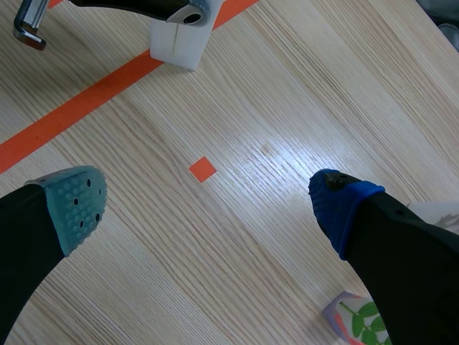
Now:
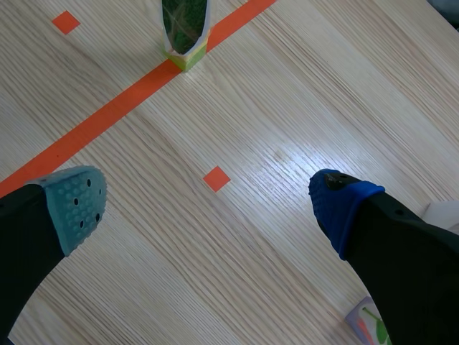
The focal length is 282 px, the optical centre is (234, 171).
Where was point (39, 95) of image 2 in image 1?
[18, 72]
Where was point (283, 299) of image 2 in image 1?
[263, 292]
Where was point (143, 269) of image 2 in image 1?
[123, 257]
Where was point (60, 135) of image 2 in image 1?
[40, 116]
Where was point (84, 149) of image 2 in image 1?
[66, 131]
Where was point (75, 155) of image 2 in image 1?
[56, 138]
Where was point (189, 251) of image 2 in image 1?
[172, 241]
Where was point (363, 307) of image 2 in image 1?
[340, 302]
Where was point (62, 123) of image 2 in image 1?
[42, 103]
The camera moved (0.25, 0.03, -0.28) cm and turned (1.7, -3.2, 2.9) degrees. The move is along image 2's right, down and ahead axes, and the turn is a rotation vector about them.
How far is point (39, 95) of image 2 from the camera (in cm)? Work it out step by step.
In image 1: (18, 72)
Lens distortion: small
With the camera's turn undone = (18, 72) rotated by (-1.7, 3.2, -2.9) degrees = (40, 95)
Shift in x = 40 − 39 = 1 px, too small to triangulate
Depth ≈ 25.8 cm
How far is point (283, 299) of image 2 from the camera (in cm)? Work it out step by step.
In image 1: (263, 292)
Lens distortion: small
With the camera's turn undone = (263, 292) rotated by (-1.7, 3.2, -2.9) degrees = (286, 301)
Shift in x = 286 − 283 = 3 px, too small to triangulate
Depth ≈ 26.5 cm
